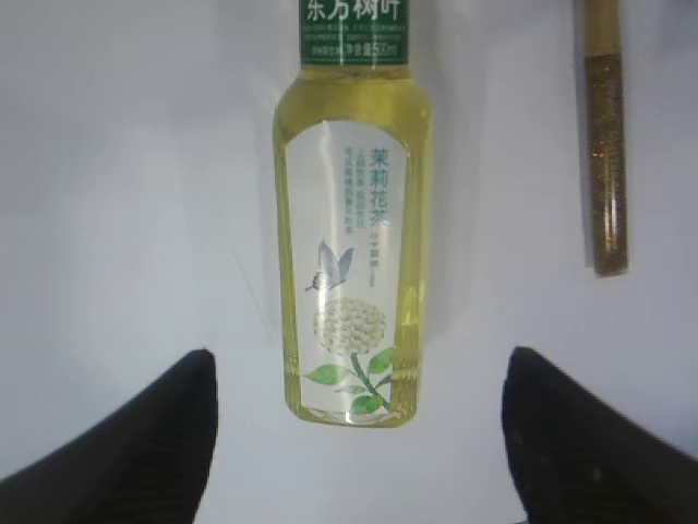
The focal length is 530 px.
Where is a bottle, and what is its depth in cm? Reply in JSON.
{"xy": [352, 120], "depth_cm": 18.4}
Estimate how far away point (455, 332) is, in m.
0.272
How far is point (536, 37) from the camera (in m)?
0.225
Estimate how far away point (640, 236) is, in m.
0.247
